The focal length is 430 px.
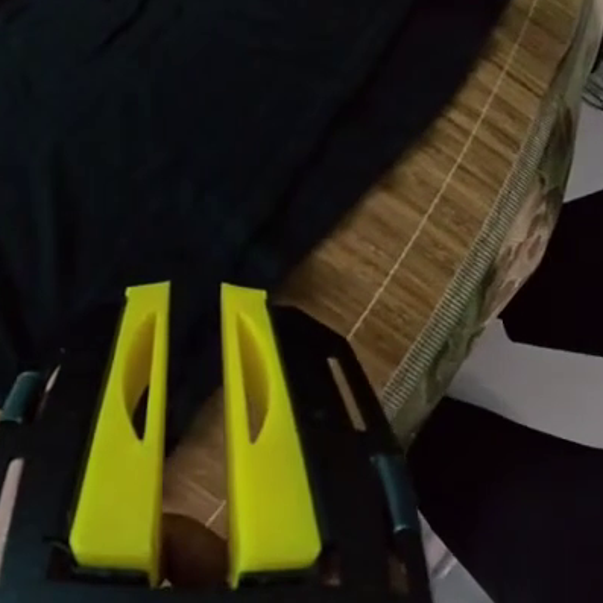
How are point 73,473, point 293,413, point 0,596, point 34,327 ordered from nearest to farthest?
1. point 0,596
2. point 73,473
3. point 293,413
4. point 34,327

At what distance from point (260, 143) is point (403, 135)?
77mm

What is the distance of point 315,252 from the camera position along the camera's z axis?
212 mm

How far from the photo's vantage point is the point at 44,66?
20.1cm

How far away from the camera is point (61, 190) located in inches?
7.77

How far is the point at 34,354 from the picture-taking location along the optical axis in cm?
19.6

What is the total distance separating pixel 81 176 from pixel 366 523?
210mm

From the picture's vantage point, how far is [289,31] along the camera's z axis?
0.216 m

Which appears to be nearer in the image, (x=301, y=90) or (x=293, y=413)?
(x=293, y=413)

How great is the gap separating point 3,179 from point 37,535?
21.7 centimetres

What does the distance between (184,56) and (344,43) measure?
9.0 cm

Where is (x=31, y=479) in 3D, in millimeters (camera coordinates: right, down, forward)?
(-46, 32, 60)

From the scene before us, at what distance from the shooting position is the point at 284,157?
8.30 inches

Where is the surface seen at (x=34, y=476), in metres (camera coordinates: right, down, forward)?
(-0.045, 0.032, 0.061)

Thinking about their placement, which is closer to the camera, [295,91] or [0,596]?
[0,596]

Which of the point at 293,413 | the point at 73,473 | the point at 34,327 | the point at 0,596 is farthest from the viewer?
the point at 34,327

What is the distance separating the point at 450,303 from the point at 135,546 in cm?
19.7

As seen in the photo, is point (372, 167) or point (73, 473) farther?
point (372, 167)

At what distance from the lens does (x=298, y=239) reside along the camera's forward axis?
0.209 m

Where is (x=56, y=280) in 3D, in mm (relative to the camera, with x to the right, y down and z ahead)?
(-125, -11, 195)

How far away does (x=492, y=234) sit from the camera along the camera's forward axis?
0.225m

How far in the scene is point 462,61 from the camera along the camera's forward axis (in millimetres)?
228

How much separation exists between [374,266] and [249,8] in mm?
165
